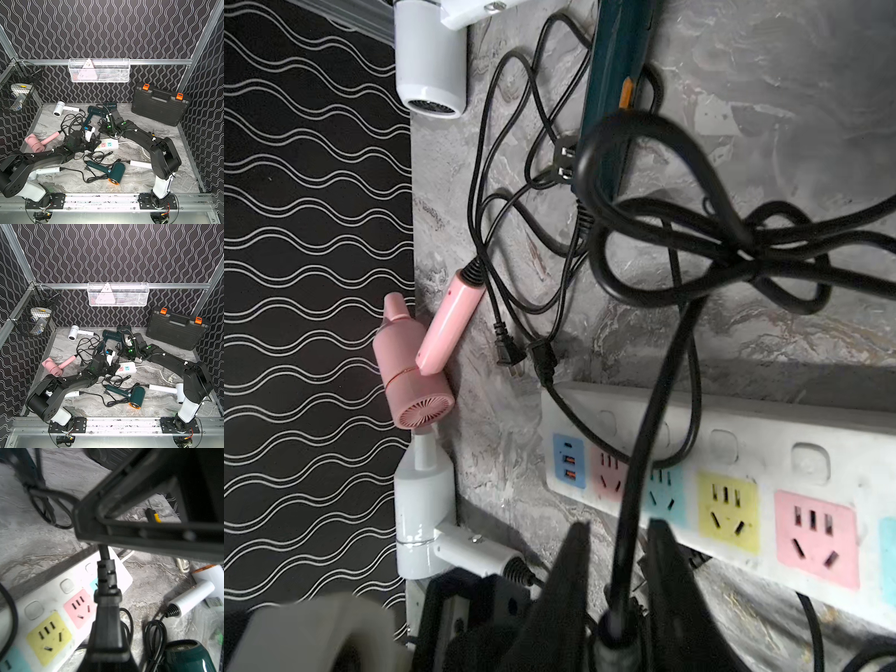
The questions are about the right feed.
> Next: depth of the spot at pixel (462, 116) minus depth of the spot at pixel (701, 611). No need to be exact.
375 millimetres
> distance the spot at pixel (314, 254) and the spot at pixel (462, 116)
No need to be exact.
267 millimetres
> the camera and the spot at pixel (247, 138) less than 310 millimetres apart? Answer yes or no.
no
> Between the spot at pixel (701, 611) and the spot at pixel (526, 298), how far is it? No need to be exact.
316 millimetres
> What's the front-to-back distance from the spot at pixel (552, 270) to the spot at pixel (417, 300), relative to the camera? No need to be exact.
231 millimetres
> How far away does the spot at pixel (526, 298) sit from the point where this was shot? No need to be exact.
362 millimetres
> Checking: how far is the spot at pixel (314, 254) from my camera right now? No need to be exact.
546 millimetres
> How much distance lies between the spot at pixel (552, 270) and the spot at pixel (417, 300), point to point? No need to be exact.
297 millimetres
